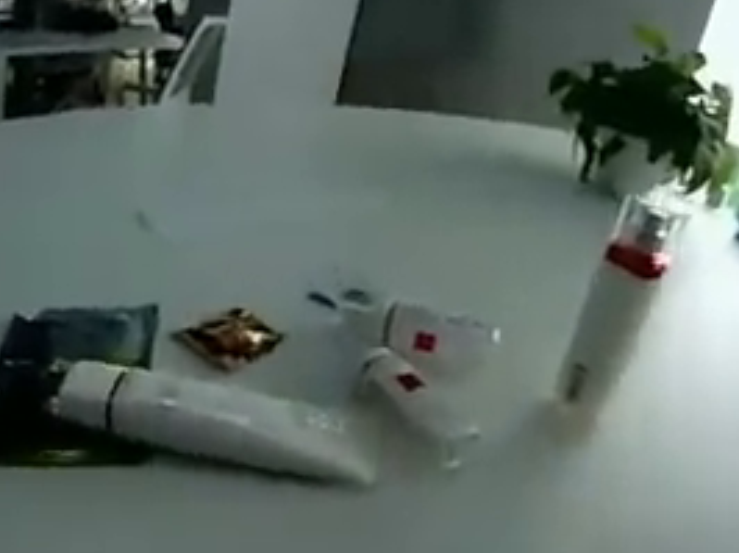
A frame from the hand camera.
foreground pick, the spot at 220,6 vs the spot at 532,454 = spot at 532,454
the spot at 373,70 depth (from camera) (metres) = 3.8
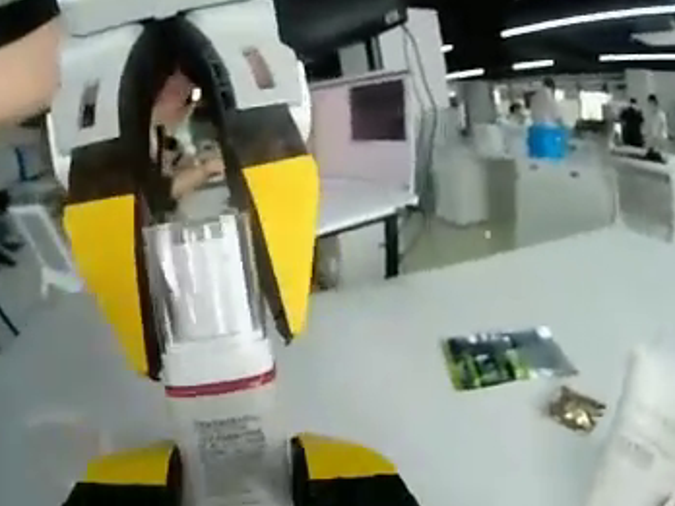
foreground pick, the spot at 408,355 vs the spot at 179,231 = spot at 179,231
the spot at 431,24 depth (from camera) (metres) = 4.3
